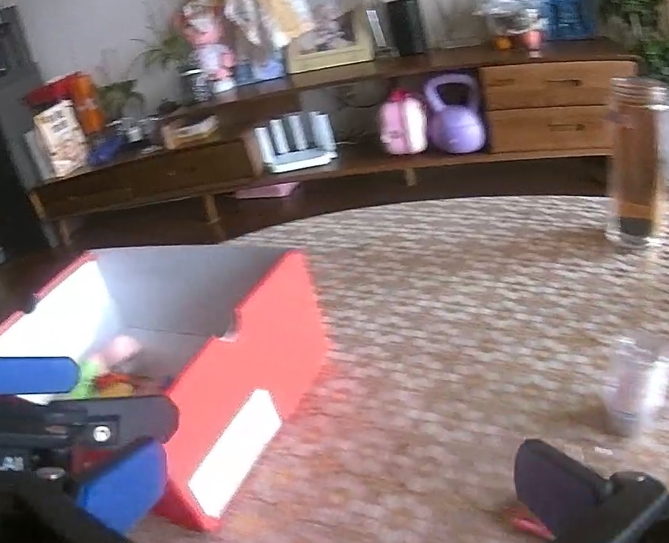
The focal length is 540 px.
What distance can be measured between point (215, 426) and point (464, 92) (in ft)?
5.17

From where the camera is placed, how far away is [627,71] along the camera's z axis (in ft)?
4.60

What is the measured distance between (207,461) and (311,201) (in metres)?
1.79

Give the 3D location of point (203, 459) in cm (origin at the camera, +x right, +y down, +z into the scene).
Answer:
(-8.7, 12.2, 33.0)

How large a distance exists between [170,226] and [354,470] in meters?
2.01

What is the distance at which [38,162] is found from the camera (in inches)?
87.00

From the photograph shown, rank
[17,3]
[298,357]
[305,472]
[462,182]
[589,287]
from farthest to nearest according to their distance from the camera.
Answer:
1. [17,3]
2. [462,182]
3. [589,287]
4. [298,357]
5. [305,472]

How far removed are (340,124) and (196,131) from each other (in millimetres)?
561

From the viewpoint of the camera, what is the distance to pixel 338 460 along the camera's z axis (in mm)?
372

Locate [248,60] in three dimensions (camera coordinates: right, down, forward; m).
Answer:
(-0.339, -0.835, 1.991)

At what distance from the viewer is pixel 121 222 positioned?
7.930ft

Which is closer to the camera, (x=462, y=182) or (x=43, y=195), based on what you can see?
(x=462, y=182)

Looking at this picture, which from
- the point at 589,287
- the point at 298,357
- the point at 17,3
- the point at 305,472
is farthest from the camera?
the point at 17,3

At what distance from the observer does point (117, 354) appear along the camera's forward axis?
1.586 feet

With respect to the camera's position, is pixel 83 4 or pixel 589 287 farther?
pixel 83 4

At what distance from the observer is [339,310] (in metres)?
0.54

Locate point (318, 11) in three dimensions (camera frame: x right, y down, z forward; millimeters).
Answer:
(-60, -953, 1813)

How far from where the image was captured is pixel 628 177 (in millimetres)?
481

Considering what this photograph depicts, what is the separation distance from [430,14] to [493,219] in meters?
1.48

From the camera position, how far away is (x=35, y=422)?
0.14 meters

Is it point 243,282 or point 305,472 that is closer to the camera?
point 305,472

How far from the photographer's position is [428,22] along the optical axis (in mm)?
1818

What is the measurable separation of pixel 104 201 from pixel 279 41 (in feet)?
3.30
